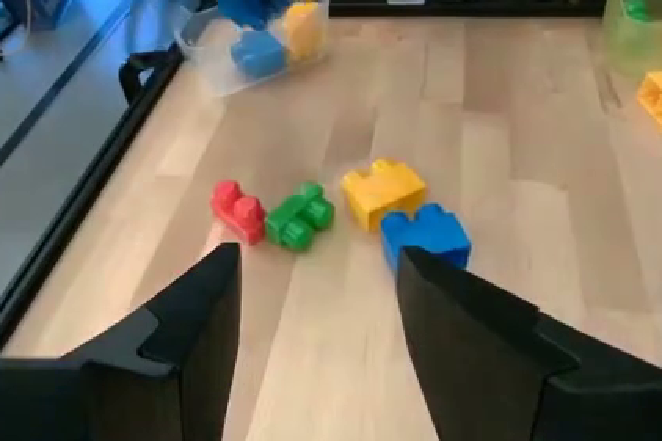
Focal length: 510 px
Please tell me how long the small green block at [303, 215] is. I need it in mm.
~62 millimeters.

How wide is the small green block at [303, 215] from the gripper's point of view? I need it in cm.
~4.3 centimeters.

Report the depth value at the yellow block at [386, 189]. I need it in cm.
~47.3 centimeters.

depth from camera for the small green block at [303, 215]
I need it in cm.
~48.5 centimeters.

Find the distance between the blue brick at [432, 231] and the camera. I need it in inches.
~17.1 inches.

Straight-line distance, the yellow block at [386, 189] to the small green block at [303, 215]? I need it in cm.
~8.1 centimeters.

